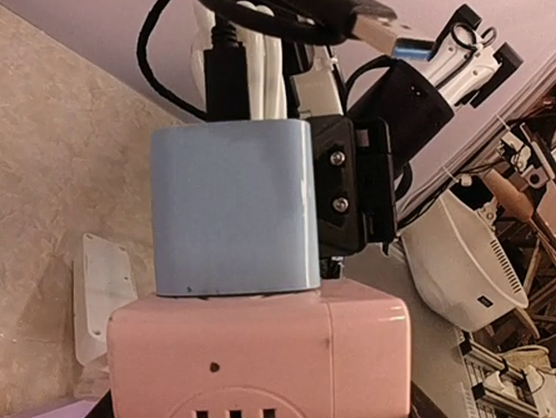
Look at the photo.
Prompt: I'd like the distance from the camera to point [161, 44]. Give it in centimetres.
Response: about 72.5 cm

Prompt: Taking point [285, 248] as the reference, how far behind it is point [476, 316] in depth in centimetres?
Response: about 75.7 cm

Prompt: Of point [234, 153] and point [554, 250], is the latter farther from the camera? Return a boolean.
Response: true

Prompt: Estimate how far from the lens point [294, 314] is. Give it in centimetres.
Response: about 8.0 cm

Prompt: depth of point [542, 179]
Give it in centimetres.
Response: about 89.1 cm

Prompt: What's the spatial distance between point [234, 153] and point [285, 248] in centimetres?
Response: about 2.3 cm

